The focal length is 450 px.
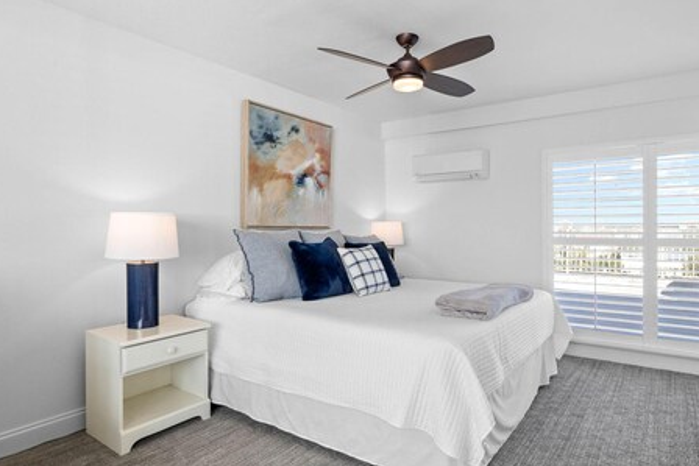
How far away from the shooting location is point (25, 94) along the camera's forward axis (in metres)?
2.50

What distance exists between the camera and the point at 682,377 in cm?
334

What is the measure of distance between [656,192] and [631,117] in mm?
679

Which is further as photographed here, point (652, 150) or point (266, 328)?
point (652, 150)

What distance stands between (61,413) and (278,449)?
1.28 meters

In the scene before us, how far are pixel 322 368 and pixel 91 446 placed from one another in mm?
1349

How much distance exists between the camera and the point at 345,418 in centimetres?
228

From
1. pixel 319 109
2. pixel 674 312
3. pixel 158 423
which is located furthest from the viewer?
pixel 319 109

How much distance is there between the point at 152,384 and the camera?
9.78 feet

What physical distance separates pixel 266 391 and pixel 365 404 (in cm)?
76

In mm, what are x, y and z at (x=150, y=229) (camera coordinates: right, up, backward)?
(-1110, 19, -2585)

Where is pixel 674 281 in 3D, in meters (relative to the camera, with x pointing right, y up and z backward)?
(2.70, -0.40, -3.52)

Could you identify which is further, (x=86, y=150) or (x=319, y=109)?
(x=319, y=109)

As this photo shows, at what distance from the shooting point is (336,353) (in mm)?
2291

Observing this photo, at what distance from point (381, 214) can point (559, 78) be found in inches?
93.2

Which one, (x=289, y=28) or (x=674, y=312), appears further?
(x=674, y=312)

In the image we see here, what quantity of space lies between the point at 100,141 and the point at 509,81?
309 cm

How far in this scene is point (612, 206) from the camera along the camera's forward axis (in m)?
3.79

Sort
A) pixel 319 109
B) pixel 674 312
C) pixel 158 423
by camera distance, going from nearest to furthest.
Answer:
pixel 158 423 < pixel 674 312 < pixel 319 109

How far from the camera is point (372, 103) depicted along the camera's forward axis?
441 cm

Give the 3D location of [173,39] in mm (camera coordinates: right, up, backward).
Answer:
(-1154, 1286, -3024)

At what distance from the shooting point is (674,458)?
2.17m

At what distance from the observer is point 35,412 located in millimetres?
2563
